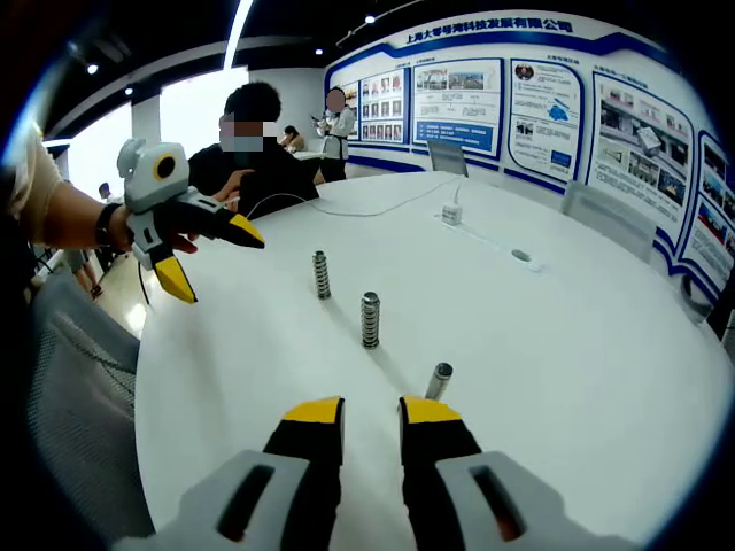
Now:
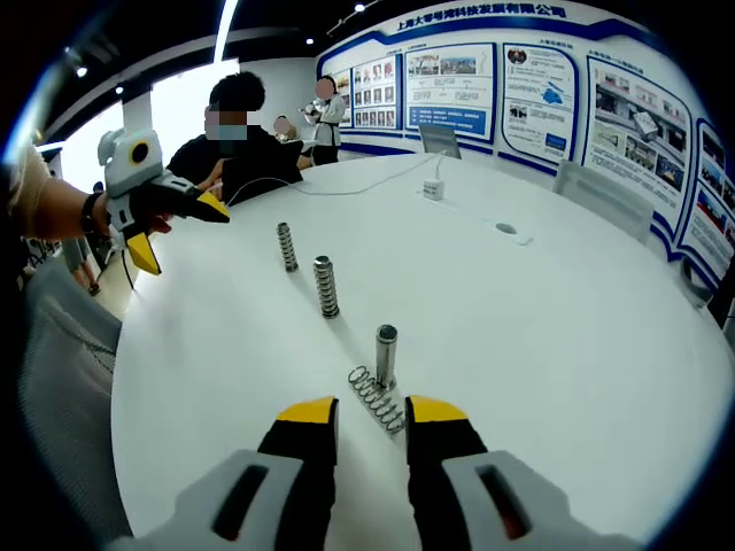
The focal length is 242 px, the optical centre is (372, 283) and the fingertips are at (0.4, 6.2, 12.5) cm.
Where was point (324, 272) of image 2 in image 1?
[371, 308]
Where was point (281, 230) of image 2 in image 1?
[318, 258]
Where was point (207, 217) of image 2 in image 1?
[239, 241]
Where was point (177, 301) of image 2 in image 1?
[200, 320]
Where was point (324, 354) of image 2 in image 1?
[363, 380]
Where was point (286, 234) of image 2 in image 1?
[322, 263]
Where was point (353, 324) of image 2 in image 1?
[393, 355]
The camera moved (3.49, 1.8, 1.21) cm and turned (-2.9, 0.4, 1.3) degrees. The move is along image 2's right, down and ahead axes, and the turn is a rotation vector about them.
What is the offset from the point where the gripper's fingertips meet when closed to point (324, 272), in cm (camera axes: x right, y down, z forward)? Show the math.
In image 1: (371, 308)
Lens distortion: small
Corrected for the turn = (371, 308) rotated by (2.9, -0.4, -1.3) degrees = (370, 296)
Parallax in x = 370 - 324 = 46 px
Pixels from centre = 370 - 372 = -2 px
Depth = (focal length × move right - pixels from centre × move ahead) / parallax = (242 × 3.49 - (-2) × 1.21) / 46 = (844.58 - (-2.42)) / 46 = 847 / 46 = 18.4 cm
Right of the camera = (x - centre x) × depth / focal length = (324 - 372) × 18.4 / 242 = -3.6 cm
Down from the camera = (y - centre y) × depth / focal length = (272 - 283) × 18.4 / 242 = -0.8 cm
From the fingertips = (right, down, depth) - fingertips = (-3.6, -0.8, 18.4) - (0.4, 6.2, 12.5) = (-4.0, -7.0, 5.9) cm
Is that point where the fingertips would close? no
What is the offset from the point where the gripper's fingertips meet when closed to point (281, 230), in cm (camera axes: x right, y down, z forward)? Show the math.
In image 1: (318, 258)
Lens distortion: too large to triangulate
Estimated depth ≈ 23.8 cm
Right of the camera ≈ -9.6 cm
Down from the camera ≈ -5.7 cm
From the fingertips = (right, down, depth) - fingertips = (-9.6, -5.7, 23.8) - (0.4, 6.2, 12.5) = (-10.0, -11.9, 11.3) cm
Is that point where the fingertips would close? no
